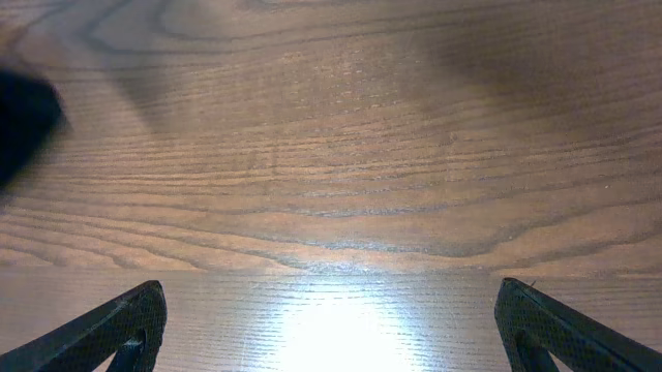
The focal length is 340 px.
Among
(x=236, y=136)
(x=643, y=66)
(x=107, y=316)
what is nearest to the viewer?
(x=107, y=316)

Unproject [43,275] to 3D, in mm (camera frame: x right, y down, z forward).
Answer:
(-308, 99, 360)

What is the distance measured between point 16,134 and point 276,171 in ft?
1.075

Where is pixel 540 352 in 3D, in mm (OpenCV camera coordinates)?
(50, 39, 77)

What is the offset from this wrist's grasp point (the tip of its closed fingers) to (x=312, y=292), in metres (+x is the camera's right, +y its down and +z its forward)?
(-0.012, 0.055, 0.183)

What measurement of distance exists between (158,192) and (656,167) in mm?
394

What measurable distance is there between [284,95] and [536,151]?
20.1cm

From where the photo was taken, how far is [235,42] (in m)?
0.307

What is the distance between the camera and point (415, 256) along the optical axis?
25.7 cm

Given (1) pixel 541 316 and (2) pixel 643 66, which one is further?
(2) pixel 643 66

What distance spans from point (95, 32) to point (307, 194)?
29.5 cm

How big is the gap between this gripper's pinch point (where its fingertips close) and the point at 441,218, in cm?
18.0

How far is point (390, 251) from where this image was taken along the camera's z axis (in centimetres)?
26.2

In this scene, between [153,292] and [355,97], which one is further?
[355,97]

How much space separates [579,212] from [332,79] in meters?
0.207

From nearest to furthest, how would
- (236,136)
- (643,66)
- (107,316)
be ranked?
1. (107,316)
2. (643,66)
3. (236,136)

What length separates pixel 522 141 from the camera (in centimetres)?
24.0

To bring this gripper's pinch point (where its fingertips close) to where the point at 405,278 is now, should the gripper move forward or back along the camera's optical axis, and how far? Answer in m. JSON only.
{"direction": "forward", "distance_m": 0.164}

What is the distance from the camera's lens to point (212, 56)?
31.3 centimetres

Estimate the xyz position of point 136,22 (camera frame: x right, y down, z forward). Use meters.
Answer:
(-0.196, -0.166, 0.339)

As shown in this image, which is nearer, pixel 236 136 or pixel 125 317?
pixel 125 317

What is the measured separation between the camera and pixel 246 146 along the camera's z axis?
30.0cm

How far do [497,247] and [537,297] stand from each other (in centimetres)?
17.7

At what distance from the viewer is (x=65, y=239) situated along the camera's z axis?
0.354 meters

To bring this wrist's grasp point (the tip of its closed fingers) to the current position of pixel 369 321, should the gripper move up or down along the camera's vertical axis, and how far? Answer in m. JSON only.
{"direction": "down", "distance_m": 0.074}

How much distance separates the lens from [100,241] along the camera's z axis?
13.41 inches

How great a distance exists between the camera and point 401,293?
10.19 inches
